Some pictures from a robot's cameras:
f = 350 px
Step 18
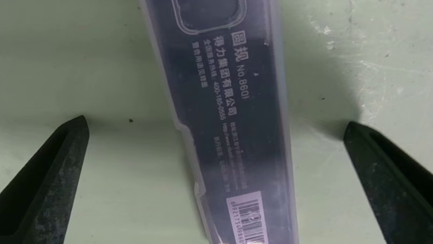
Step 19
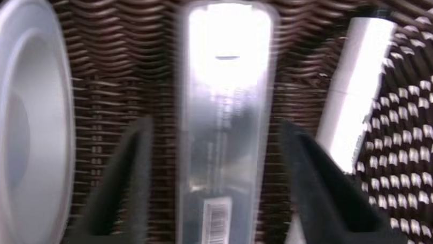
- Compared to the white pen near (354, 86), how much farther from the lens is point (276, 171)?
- I'd say 4.9 centimeters.
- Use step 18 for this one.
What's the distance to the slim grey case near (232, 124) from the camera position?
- The depth is 11.0 centimeters.
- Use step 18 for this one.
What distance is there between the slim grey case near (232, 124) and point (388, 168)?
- Approximately 4.6 centimeters.
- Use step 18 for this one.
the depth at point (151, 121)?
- Estimated at 12.4 centimeters.
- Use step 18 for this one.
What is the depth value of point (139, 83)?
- Close to 11.7 centimeters.
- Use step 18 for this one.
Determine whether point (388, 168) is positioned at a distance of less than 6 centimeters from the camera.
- no
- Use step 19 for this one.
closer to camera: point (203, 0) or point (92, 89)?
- Should be point (203, 0).
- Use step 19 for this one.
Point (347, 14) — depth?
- Close to 15.8 centimeters.
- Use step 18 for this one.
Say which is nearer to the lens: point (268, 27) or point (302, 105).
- Point (268, 27) is nearer.
